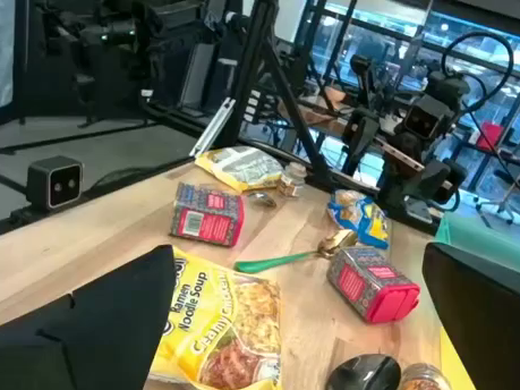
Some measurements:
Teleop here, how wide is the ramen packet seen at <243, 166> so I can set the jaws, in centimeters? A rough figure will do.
around 12 cm
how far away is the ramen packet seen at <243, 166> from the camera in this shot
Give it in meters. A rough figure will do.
around 0.63 m
